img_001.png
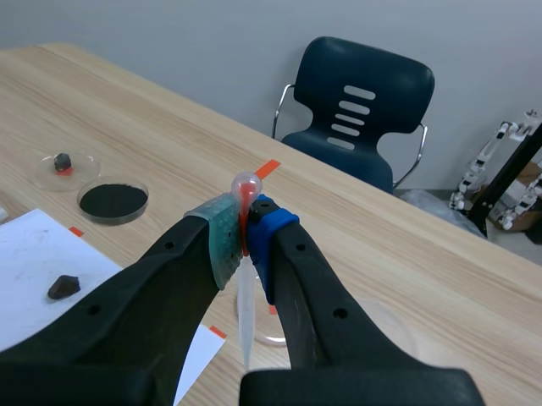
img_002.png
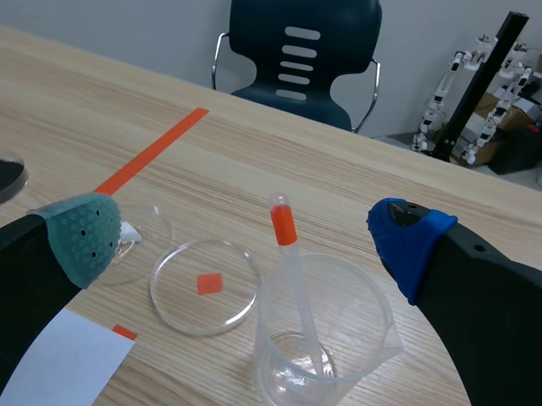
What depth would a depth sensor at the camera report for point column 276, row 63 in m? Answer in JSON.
{"estimate_m": 1.13}
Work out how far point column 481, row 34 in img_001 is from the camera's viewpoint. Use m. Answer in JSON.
{"estimate_m": 1.26}
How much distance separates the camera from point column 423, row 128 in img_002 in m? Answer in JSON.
{"estimate_m": 1.77}
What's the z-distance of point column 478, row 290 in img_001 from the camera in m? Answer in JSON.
{"estimate_m": 0.47}
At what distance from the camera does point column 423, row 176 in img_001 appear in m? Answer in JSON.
{"estimate_m": 1.80}
